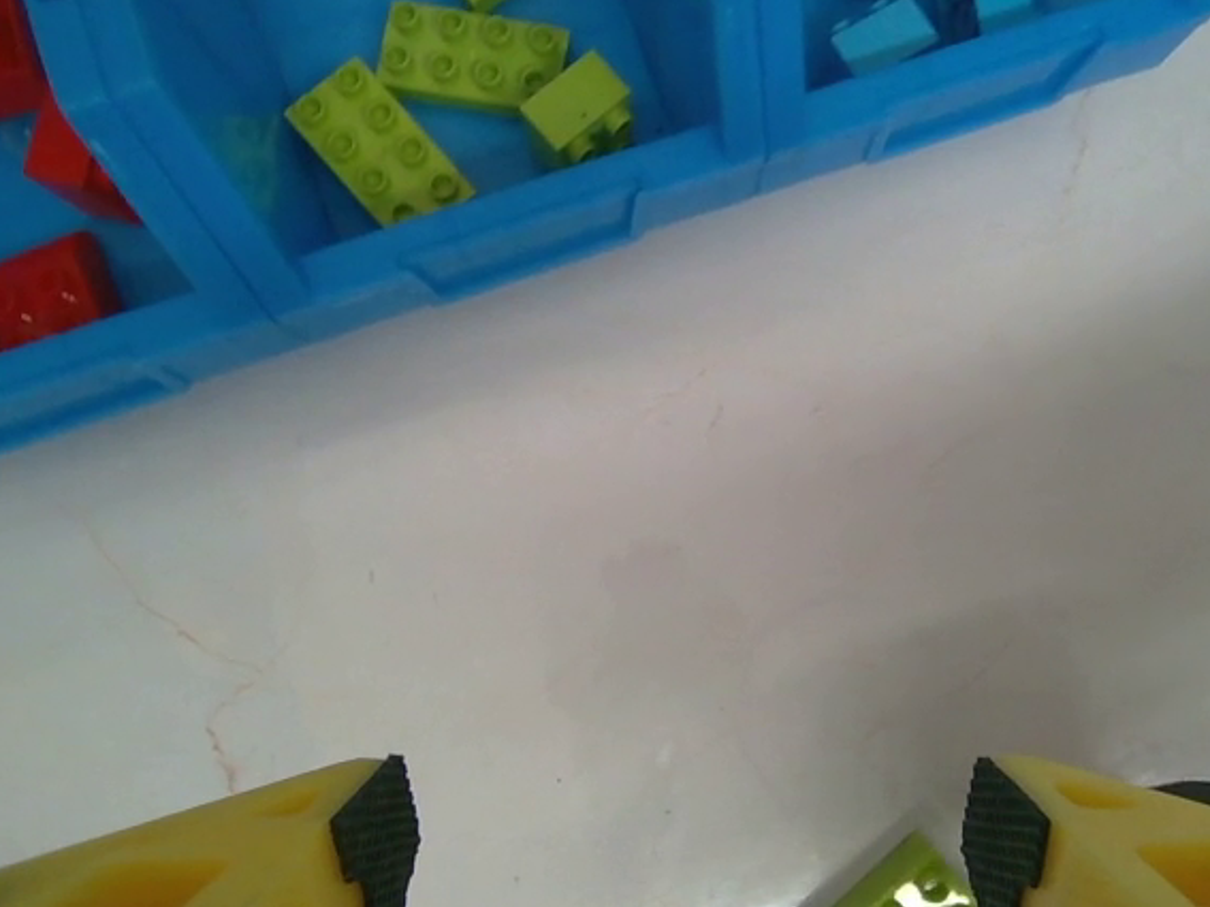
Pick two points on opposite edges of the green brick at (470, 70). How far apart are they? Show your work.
Real span ≈ 3.3 cm
Edge pixels: (464, 106), (480, 15)
Apparent span = √((480 - 464)² + (106 - 15)²) = 92 px
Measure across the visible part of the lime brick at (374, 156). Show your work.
Real span ≈ 3.1 cm
Edge pixels: (345, 183), (414, 122)
Apparent span = √((414 - 345)² + (183 - 122)²) = 92 px
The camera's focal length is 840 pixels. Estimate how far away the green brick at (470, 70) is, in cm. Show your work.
Distance from the camera = focal length · real span / apparent span = 840 · 3.3 / 92 = 30.1 cm
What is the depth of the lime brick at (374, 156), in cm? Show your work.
Distance from the camera = focal length · real span / apparent span = 840 · 3.1 / 92 = 28.3 cm
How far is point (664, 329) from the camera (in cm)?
29.8
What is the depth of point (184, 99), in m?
0.197
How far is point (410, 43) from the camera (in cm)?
29.1
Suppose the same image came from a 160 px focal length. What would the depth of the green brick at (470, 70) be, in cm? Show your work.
Distance from the camera = focal length · real span / apparent span = 160 · 3.3 / 92 = 5.7 cm
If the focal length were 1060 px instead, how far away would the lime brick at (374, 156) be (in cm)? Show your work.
Distance from the camera = focal length · real span / apparent span = 1060 · 3.1 / 92 = 35.7 cm
